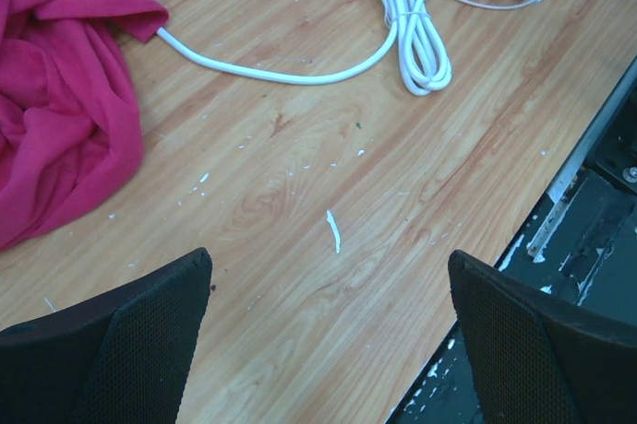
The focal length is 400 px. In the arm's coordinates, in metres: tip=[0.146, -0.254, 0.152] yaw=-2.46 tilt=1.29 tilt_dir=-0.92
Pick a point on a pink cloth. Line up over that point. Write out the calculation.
Pink cloth: pixel (38, 137)
Going straight down, the gripper lands at: (306, 314)
Offset right in the picture ≈ -0.181 m
Offset up in the picture ≈ 0.096 m
Picture right, in the arm's axes = (cos(yaw), sin(yaw)) = (cos(-2.46), sin(-2.46)) = (-0.777, -0.630)
Picture up, in the arm's axes = (-sin(yaw), cos(yaw)) = (0.630, -0.777)
Move = offset right × picture right + offset up × picture up = -0.181 × (-0.777, -0.630) + 0.096 × (0.630, -0.777) = (0.201, 0.039) m
Target = tip + move = (0.146, -0.254) + (0.201, 0.039) = (0.347, -0.215) m
Length of the move = √(0.201² + 0.039²) = 0.205 m
Lined up to begin with (within 0.02 m)? 0.205 ≥ 0.02, so no
